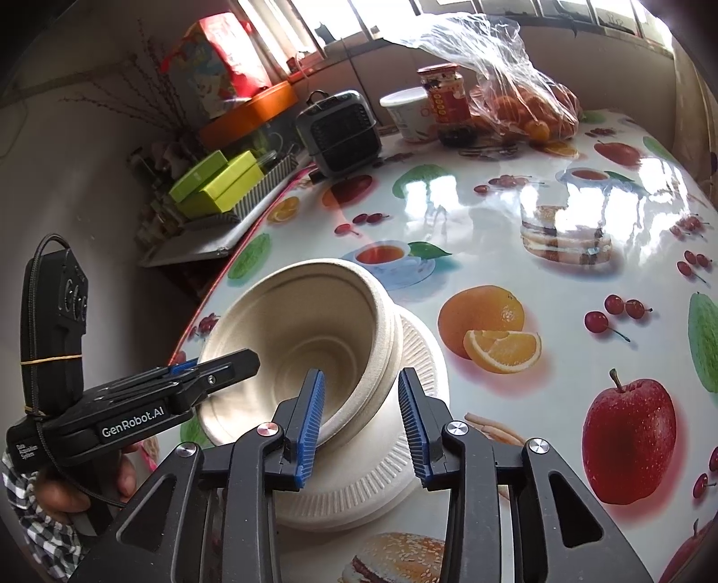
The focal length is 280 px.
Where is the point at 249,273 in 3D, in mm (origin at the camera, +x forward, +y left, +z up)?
(358, 149, 43)

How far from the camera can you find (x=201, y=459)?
61mm

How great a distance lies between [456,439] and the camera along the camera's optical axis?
0.070m

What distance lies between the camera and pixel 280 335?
0.633ft

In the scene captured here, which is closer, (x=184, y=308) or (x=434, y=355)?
(x=434, y=355)

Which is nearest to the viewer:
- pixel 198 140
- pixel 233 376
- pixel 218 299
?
pixel 233 376

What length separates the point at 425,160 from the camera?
363 mm

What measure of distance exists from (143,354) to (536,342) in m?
1.261

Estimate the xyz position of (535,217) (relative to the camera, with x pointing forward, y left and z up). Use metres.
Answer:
(0.219, -0.172, 0.084)

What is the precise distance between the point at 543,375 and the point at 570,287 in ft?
0.252

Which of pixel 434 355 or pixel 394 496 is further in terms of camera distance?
pixel 434 355

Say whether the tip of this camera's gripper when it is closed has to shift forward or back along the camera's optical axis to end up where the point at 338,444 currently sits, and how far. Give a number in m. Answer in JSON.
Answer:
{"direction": "back", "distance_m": 0.022}

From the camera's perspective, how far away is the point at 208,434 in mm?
120

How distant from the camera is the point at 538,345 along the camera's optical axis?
0.509 ft

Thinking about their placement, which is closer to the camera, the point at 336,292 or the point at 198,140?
the point at 336,292

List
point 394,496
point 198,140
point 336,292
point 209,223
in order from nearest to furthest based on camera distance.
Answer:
point 394,496
point 336,292
point 209,223
point 198,140

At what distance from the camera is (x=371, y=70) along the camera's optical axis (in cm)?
50.5

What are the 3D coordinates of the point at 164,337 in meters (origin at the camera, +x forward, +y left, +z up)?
(0.966, 0.833, -0.142)

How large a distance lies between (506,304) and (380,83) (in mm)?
657

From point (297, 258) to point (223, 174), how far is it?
353mm

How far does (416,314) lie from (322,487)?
0.142 m

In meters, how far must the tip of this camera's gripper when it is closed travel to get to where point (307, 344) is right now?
0.075

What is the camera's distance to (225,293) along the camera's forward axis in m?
0.356

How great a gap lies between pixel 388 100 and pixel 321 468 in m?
0.513

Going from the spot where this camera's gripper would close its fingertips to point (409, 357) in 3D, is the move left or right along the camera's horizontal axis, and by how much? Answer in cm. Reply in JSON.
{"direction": "right", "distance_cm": 3.1}

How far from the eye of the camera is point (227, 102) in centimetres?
50.3

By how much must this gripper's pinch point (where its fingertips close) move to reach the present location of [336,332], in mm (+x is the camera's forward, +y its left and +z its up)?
(55, 16, 18)
